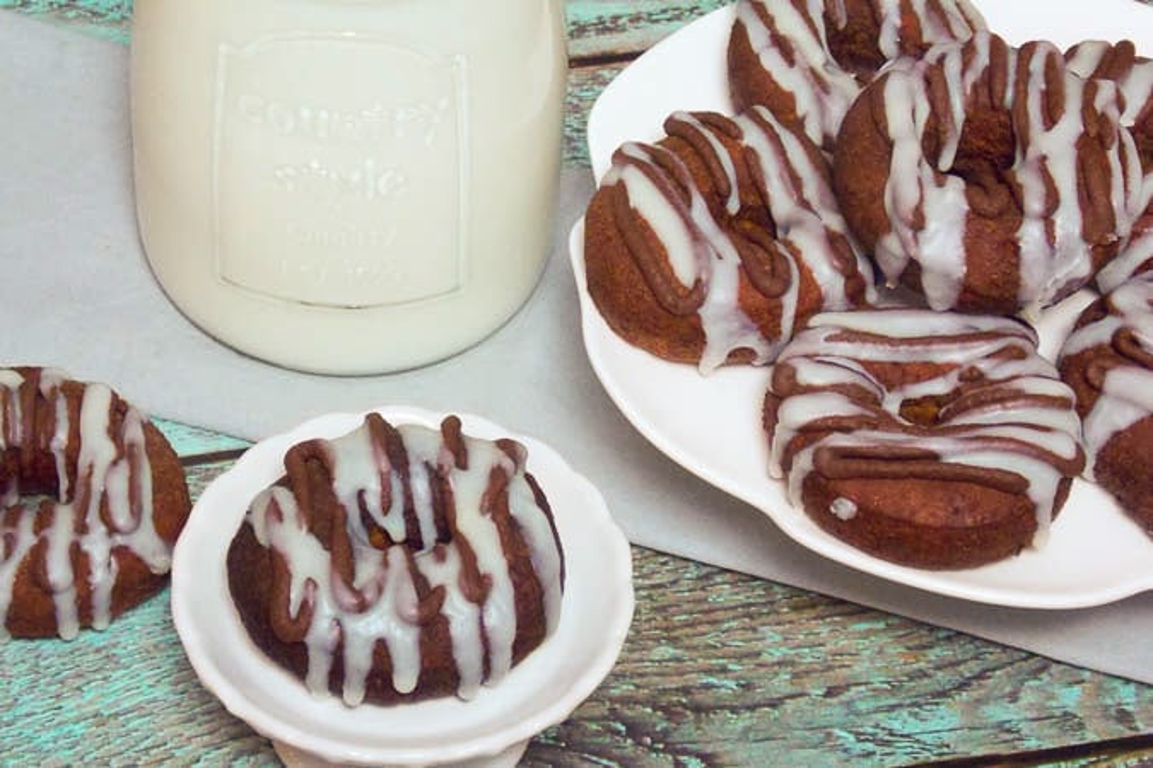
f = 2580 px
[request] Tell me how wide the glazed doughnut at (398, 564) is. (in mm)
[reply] 78 mm
